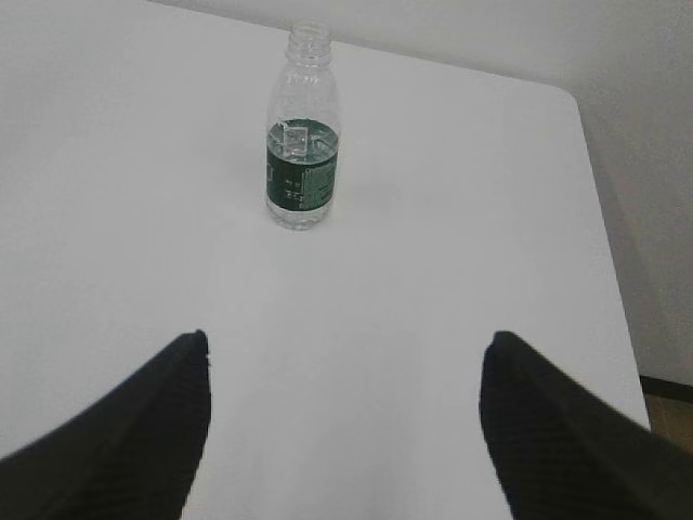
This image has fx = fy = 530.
| end effector tip to the bottle near (303, 134) distance (cm) | 30.2 |
